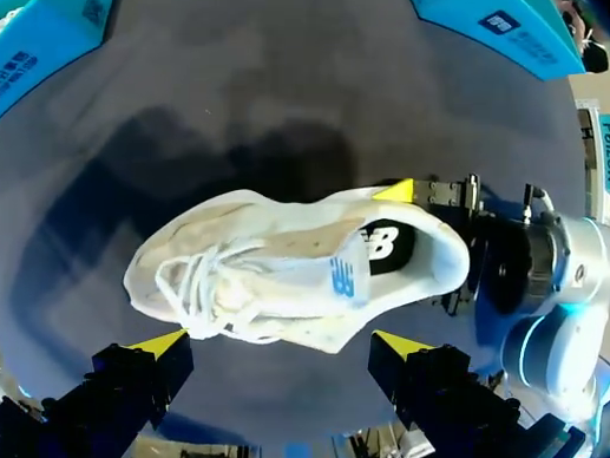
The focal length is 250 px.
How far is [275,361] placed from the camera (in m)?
0.273

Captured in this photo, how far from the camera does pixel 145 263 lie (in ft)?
0.565

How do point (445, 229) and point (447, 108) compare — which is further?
point (447, 108)

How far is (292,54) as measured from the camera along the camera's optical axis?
212mm

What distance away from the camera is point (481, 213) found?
0.184 metres

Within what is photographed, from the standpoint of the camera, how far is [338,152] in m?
0.239

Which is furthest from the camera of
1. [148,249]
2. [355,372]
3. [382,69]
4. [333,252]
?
[355,372]

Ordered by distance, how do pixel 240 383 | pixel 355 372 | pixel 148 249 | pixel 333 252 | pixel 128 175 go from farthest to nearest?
pixel 355 372 → pixel 240 383 → pixel 128 175 → pixel 148 249 → pixel 333 252

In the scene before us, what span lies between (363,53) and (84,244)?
39.1 centimetres

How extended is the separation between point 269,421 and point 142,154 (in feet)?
1.316

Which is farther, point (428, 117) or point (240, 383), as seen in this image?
point (240, 383)

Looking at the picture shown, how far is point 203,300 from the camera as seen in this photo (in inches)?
5.99

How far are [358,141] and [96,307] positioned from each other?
373mm

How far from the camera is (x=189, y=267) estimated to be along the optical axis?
0.156m

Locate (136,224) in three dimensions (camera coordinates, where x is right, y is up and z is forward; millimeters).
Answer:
(-176, 6, 219)

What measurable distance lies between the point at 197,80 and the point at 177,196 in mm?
122

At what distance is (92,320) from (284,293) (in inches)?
11.51

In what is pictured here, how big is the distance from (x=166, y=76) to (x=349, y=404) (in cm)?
49.1

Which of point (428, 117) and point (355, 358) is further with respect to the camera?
point (355, 358)

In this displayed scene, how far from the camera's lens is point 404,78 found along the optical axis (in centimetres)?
23.3

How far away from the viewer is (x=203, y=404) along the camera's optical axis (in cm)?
27.3

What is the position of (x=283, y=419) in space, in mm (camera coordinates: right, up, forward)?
(-25, -289, 297)

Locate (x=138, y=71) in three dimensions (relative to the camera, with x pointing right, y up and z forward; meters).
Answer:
(-0.175, 0.177, 0.186)
